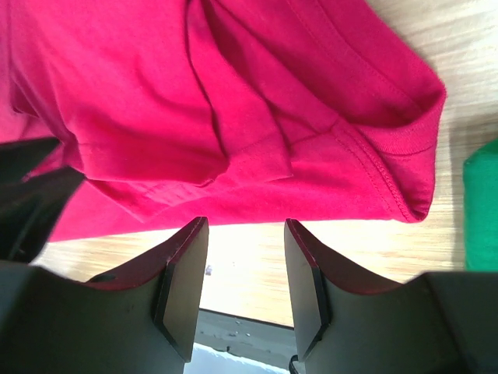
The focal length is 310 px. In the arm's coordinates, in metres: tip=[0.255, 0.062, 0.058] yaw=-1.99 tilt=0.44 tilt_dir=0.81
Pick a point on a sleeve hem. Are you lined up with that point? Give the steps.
Sleeve hem: at (405, 148)
Going straight down, the gripper lands at: (268, 184)
Gap right in the picture ≈ 0.060 m
Gap up in the picture ≈ 0.041 m
Picture right, in the arm's axes = (cos(yaw), sin(yaw)) = (cos(-1.99), sin(-1.99)) = (-0.407, -0.913)
Picture up, in the arm's axes = (-sin(yaw), cos(yaw)) = (0.913, -0.407)
Move = gap right · picture right + gap up · picture up = 0.060 · (-0.407, -0.913) + 0.041 · (0.913, -0.407) = (0.013, -0.071) m
New position = tip + move = (0.255, 0.062) + (0.013, -0.071) = (0.268, -0.009) m
Length of the move = √(0.013² + (-0.071)²) = 0.072 m
Lined up (within 0.02 m)? 0.072 ≥ 0.02, so no
